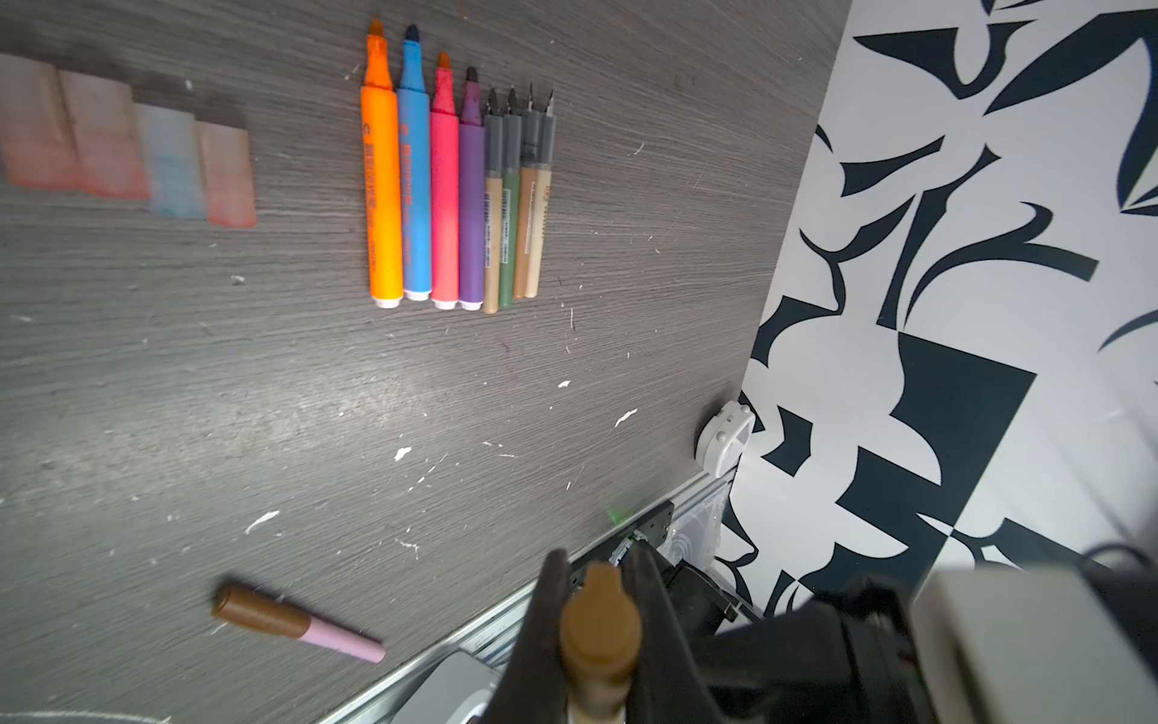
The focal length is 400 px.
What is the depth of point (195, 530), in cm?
20.4
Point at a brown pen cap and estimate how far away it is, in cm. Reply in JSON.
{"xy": [243, 607], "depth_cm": 22.1}
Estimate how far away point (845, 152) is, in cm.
56.1
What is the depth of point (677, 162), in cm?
36.2
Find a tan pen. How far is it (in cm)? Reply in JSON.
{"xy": [540, 197], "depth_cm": 26.5}
